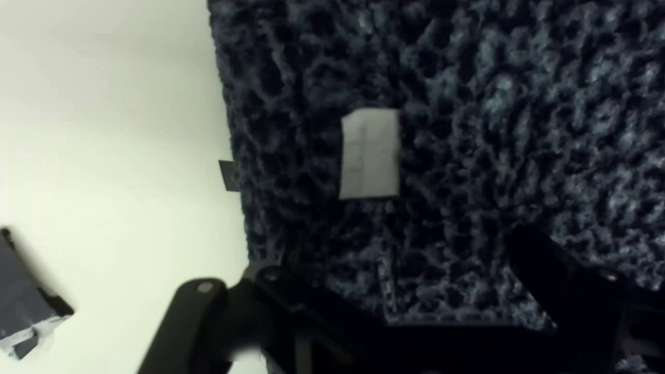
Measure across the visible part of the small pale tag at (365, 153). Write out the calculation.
Real size ≈ 2.2 cm
Edge pixels: (342, 153), (399, 154)
Size in pixels = √((399 - 342)² + (154 - 153)²) = 57 px
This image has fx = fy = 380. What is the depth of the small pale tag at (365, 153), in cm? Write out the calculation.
Depth = focal length · real size / size in pixels = 380 · 2.2 / 57 = 14.7 cm
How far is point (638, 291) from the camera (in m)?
0.115
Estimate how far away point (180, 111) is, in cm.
20.2
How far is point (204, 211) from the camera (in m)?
0.218
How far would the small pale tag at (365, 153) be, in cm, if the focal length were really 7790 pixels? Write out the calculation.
Depth = focal length · real size / size in pixels = 7790 · 2.2 / 57 = 300.7 cm
